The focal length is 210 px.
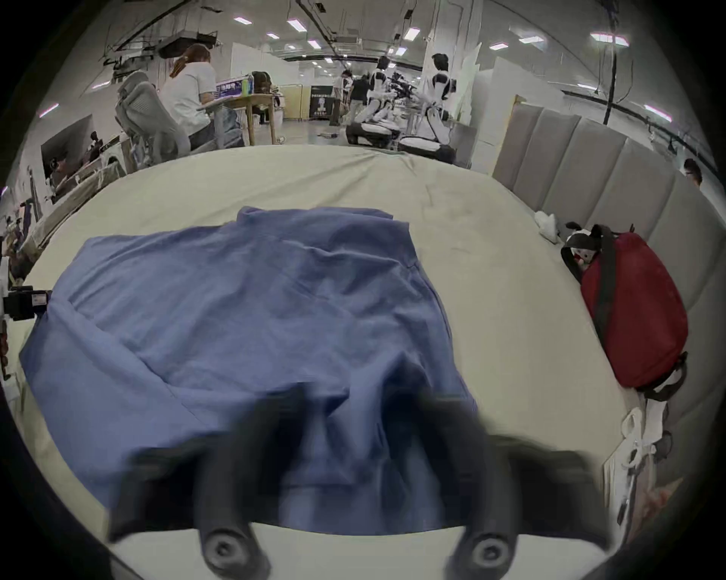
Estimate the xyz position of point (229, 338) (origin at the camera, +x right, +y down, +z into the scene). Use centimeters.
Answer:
(-9.8, 3.5, 13.7)

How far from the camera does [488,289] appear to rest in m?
0.224

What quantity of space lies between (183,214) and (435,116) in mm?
2778

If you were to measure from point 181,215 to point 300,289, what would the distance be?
11.71 inches

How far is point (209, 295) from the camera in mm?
154

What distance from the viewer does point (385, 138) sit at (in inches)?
107.38

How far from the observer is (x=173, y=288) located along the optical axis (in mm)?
156

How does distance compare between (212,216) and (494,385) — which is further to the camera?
(212,216)

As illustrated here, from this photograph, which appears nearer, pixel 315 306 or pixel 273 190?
pixel 315 306

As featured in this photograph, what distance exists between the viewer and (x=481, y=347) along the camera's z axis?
0.171m

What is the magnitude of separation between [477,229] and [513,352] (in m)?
0.230

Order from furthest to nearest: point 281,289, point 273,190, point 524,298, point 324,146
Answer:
point 324,146 → point 273,190 → point 524,298 → point 281,289

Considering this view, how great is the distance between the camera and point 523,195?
52.3 centimetres

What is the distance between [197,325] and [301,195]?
0.263m

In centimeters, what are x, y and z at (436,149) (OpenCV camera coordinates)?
(85.3, -164.4, 206.9)

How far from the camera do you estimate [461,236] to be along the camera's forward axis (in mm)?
294

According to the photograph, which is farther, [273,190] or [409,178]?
[409,178]

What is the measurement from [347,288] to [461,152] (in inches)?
129.68

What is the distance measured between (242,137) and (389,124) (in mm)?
2636

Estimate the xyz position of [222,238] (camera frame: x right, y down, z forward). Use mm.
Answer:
(-155, -57, 200)

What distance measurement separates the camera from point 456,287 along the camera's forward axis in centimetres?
21.8

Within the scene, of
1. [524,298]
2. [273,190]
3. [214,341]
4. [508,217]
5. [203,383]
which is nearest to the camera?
[203,383]

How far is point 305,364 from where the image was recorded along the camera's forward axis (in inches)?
5.01
